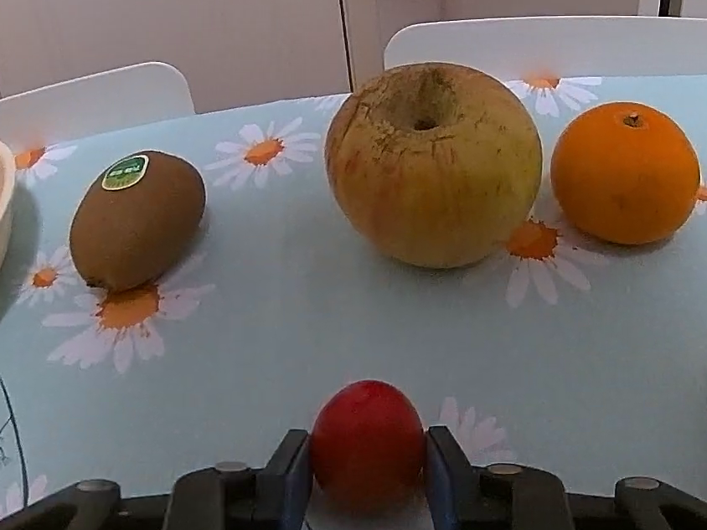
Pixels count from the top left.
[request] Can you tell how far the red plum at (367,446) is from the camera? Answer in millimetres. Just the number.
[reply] 139
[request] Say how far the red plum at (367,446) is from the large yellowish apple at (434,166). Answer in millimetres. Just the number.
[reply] 87
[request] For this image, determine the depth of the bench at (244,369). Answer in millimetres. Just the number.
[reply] 199
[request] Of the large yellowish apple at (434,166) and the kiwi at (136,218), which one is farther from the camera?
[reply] kiwi
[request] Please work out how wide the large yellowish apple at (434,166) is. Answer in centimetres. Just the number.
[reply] 7.0
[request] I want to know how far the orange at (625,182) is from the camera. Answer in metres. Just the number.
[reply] 0.201
